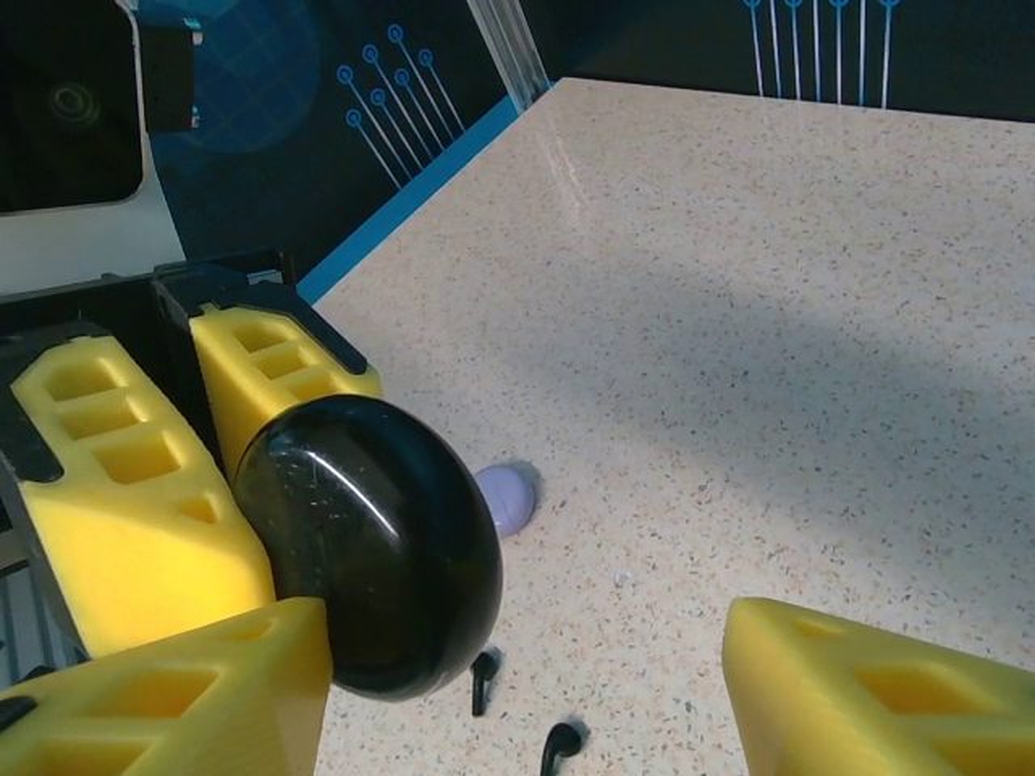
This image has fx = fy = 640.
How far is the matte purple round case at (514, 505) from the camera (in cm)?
41.7
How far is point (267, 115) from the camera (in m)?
0.634
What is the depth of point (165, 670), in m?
0.071
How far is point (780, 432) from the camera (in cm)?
36.8
